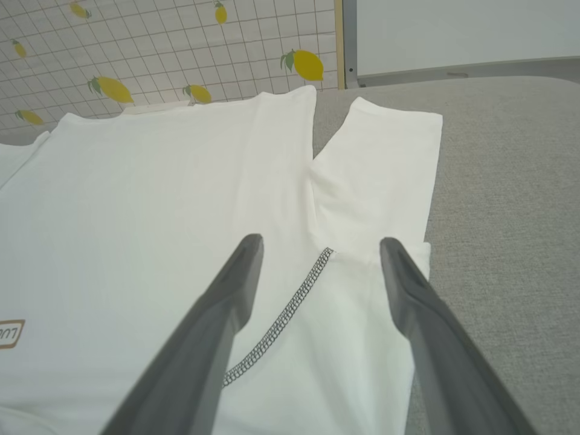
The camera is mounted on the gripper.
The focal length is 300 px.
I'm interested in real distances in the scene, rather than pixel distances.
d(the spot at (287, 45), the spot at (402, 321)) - 88.0 centimeters
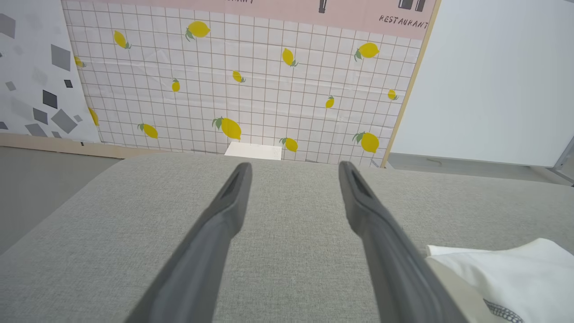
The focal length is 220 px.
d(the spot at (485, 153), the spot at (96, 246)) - 162.7 centimeters
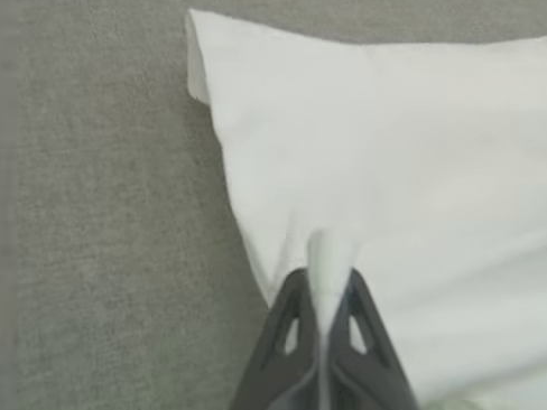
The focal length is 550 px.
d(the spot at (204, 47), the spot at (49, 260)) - 9.2 centimeters
